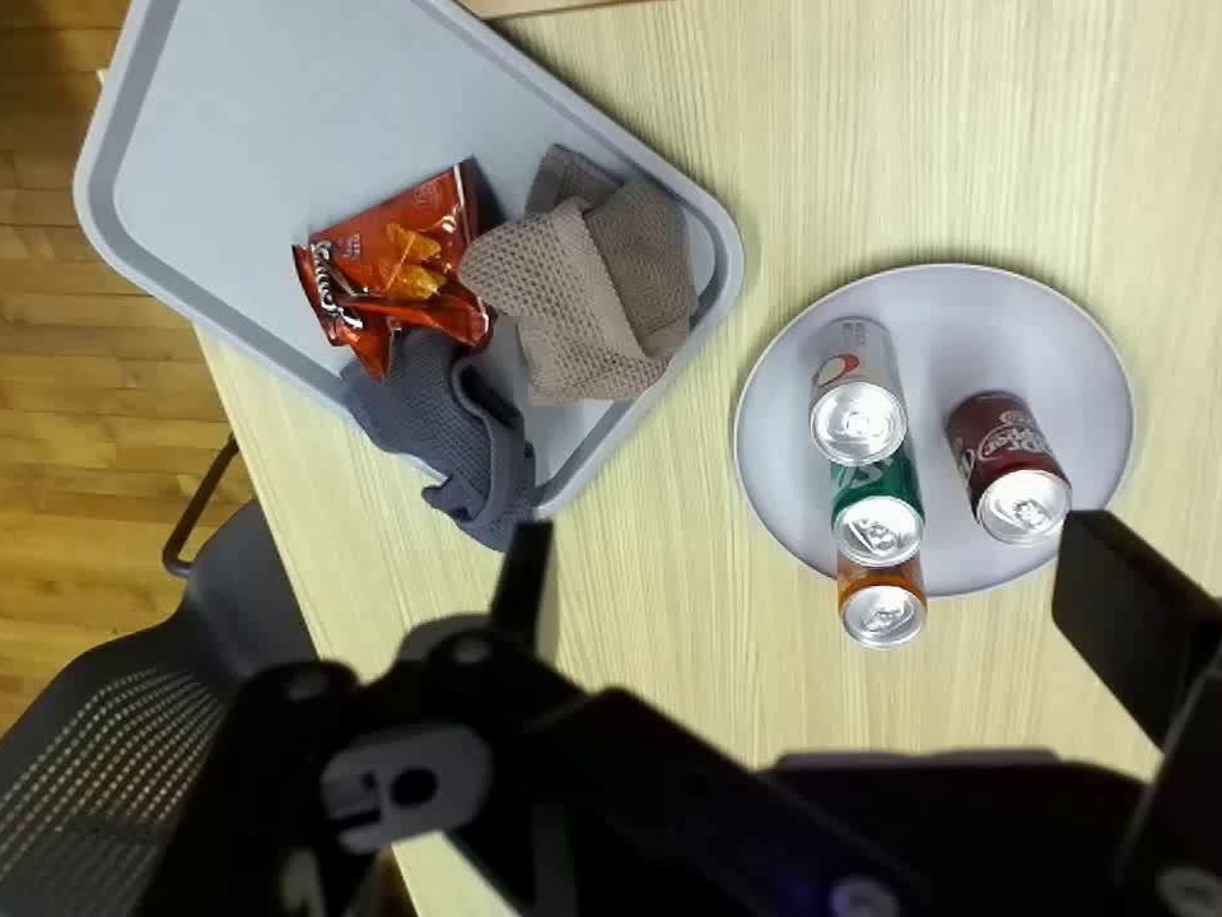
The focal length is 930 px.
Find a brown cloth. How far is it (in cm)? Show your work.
Location: (577, 269)
Edge pixels: (526, 357), (662, 192)
Size in the image = √((662 − 526)² + (357 − 192)²) = 214 px
Actual size ≈ 13.1 cm
Depth = focal length × actual size ÷ size in the image = 930 × 13.1 ÷ 214 = 56.9 cm
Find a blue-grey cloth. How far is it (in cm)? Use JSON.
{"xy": [435, 415], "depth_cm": 61.5}
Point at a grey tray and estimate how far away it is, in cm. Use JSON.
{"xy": [283, 110], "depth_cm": 60.9}
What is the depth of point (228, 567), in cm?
121.2
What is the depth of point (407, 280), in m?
0.60
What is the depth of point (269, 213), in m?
0.65
